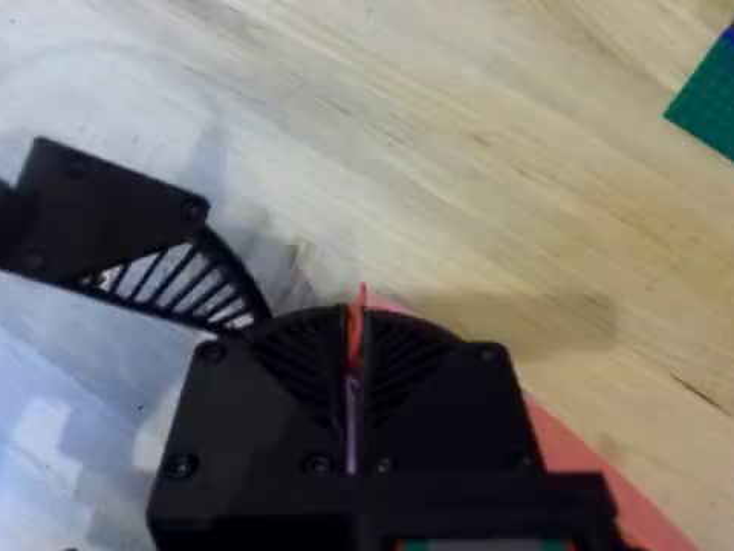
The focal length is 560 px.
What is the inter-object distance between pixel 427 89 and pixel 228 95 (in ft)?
0.381

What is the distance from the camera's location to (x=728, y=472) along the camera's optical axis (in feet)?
0.971

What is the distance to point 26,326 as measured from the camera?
0.309 meters

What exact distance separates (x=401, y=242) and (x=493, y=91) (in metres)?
0.103

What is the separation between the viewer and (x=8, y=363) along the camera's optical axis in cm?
30.7

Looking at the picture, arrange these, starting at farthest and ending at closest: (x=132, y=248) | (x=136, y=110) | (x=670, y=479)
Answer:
1. (x=136, y=110)
2. (x=670, y=479)
3. (x=132, y=248)

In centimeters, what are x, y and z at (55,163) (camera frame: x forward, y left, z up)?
(15.7, 8.9, 3.2)

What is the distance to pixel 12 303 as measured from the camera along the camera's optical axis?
31.1 centimetres

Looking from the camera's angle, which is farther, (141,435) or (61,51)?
(61,51)

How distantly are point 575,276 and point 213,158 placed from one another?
214 mm

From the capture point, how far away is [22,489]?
300mm

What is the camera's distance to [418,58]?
1.068 feet

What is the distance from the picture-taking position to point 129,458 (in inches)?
11.84

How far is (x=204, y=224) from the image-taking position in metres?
0.174

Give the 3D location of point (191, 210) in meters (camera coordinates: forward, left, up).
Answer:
(0.171, 0.054, 0.020)

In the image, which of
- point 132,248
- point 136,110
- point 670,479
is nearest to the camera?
point 132,248

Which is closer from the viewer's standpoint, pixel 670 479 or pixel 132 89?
pixel 670 479

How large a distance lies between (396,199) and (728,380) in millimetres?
199

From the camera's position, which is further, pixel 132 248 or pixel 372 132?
pixel 372 132

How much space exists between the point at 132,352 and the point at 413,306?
0.158 metres

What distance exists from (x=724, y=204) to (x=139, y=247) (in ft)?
0.994

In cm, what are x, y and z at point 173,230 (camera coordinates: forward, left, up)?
(16.8, 5.9, 1.4)

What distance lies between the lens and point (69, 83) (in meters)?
0.328
